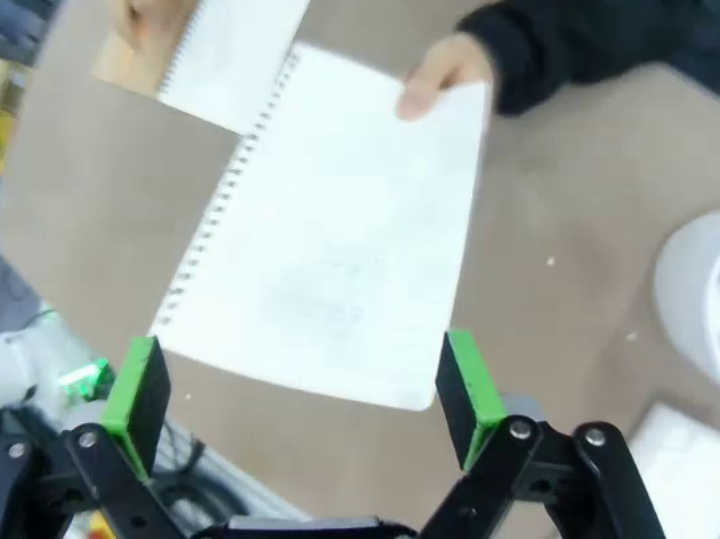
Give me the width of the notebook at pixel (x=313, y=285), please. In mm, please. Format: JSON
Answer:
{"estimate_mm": 134}
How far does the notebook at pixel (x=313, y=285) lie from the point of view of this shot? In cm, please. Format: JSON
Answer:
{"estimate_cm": 23.0}
